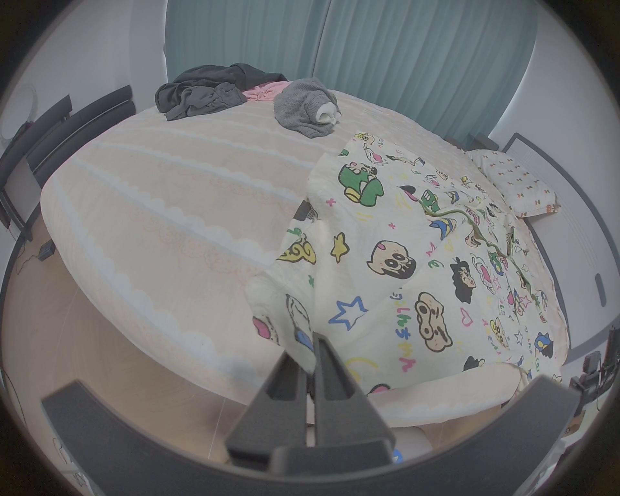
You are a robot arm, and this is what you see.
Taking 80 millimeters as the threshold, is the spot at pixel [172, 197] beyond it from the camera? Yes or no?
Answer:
yes
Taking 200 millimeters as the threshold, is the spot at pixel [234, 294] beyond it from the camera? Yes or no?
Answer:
no
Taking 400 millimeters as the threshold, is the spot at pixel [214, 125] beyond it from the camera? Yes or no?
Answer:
no
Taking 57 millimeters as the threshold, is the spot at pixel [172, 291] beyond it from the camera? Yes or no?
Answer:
yes
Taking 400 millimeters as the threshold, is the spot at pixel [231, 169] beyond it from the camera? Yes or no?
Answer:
no
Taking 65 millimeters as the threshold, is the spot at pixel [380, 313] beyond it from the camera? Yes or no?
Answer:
yes
